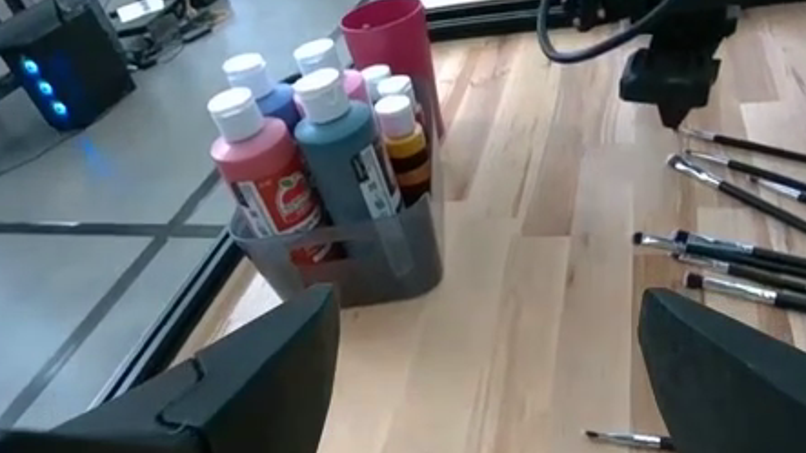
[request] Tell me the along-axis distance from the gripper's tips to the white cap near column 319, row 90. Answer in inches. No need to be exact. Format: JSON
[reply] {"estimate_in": 10}
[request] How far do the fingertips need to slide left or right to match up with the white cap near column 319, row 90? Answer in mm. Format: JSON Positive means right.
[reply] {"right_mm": -79}
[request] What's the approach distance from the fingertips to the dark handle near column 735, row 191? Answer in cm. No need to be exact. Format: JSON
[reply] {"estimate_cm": 31}
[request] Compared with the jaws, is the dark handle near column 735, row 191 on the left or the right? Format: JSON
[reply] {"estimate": "right"}
